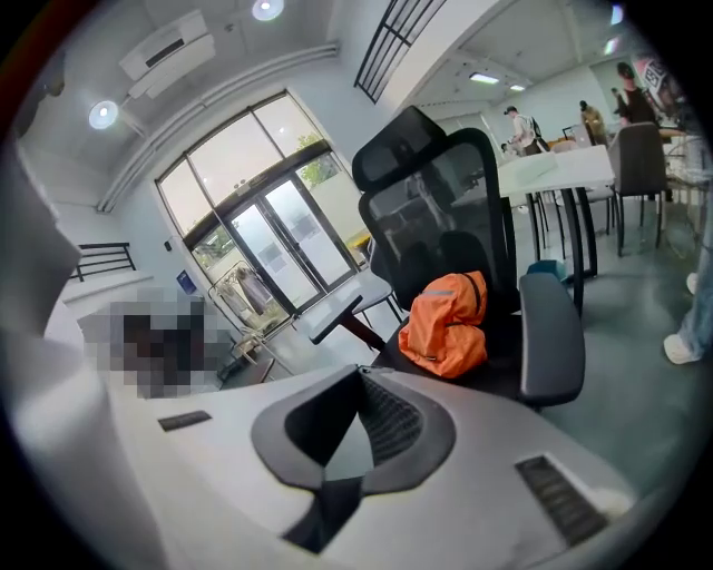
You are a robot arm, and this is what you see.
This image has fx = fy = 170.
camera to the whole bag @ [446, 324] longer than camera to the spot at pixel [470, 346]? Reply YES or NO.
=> YES
